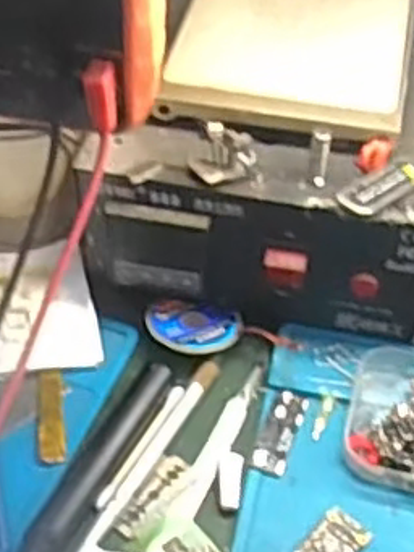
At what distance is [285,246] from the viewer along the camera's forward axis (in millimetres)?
410

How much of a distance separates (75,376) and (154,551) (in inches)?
3.72

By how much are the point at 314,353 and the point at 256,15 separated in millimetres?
168

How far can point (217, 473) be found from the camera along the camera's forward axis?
0.397m

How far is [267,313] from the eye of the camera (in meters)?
0.444

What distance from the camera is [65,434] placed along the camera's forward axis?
40.9cm

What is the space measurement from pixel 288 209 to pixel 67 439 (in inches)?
5.54

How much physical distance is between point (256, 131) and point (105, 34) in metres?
0.121

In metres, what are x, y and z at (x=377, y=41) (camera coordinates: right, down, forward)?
(0.082, -0.112, 0.447)

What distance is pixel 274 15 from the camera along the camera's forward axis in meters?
0.460

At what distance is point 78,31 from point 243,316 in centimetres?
18.1

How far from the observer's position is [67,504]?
14.91 inches

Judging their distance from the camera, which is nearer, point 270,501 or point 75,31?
point 75,31

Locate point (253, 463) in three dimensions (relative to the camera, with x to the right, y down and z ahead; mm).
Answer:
(20, 81, 398)

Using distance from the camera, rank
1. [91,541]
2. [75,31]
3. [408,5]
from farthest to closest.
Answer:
[408,5]
[91,541]
[75,31]

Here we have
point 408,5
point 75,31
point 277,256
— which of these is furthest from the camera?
point 408,5

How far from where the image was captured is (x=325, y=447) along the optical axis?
40.8 cm

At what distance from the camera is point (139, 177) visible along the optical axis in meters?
0.401

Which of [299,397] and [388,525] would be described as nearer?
[388,525]

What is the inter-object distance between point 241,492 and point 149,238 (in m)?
0.121

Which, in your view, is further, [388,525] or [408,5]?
[408,5]

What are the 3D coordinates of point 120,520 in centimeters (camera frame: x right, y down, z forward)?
(-3.6, 10.2, 38.3)

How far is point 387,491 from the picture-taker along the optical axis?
0.394 meters
